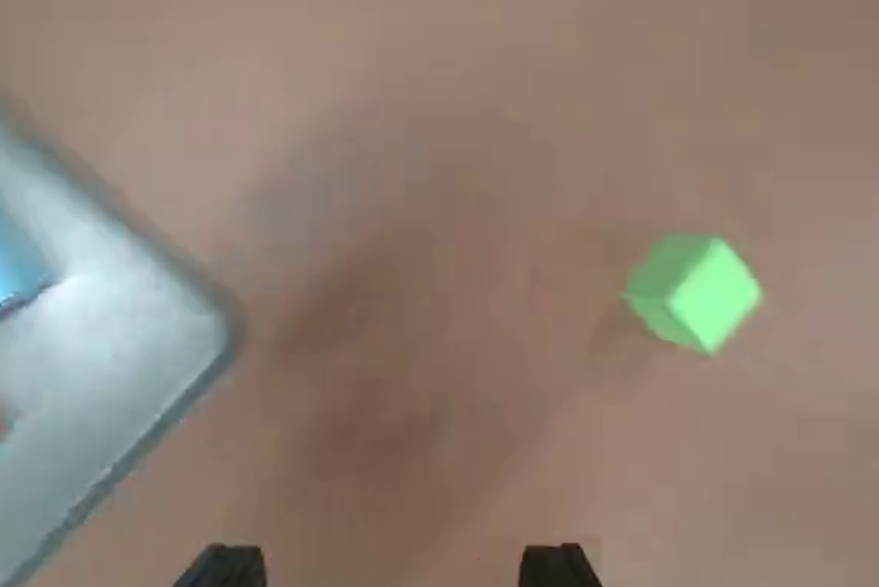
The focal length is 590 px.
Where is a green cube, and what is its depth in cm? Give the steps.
Location: (694, 291)
Edge pixels: (652, 252), (735, 329)
Apparent size = sqrt((735 - 652)^2 + (329 - 252)^2) = 113 px
Real size: about 8.4 cm
Depth = focal length * real size / apparent size = 590 * 8.4 / 113 = 43.9 cm
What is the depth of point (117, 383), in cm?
37.2
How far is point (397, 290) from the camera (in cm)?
41.3
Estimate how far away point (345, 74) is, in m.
0.37
